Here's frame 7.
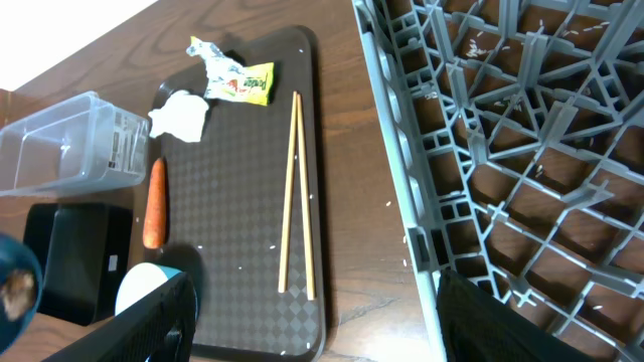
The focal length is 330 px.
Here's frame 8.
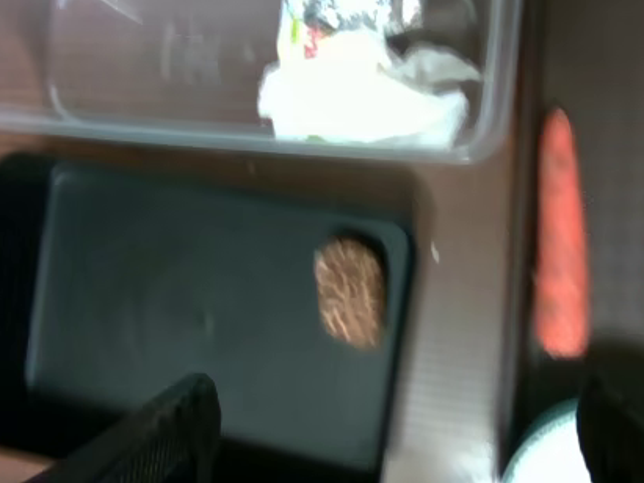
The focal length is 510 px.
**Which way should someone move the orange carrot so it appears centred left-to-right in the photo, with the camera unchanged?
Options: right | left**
left

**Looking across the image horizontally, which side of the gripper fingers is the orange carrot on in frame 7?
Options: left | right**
left

